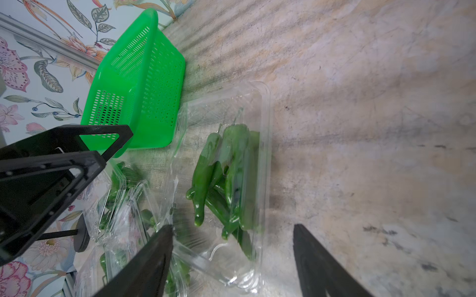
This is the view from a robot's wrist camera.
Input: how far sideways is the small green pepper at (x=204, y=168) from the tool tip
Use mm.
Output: The left/right displacement of the small green pepper at (x=204, y=168) relative to the tool tip is 32 mm to the left.
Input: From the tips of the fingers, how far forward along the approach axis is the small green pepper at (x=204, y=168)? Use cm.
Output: Counting only the direction the gripper points, the small green pepper at (x=204, y=168) is ahead of the jaw tips by 8.8 cm.
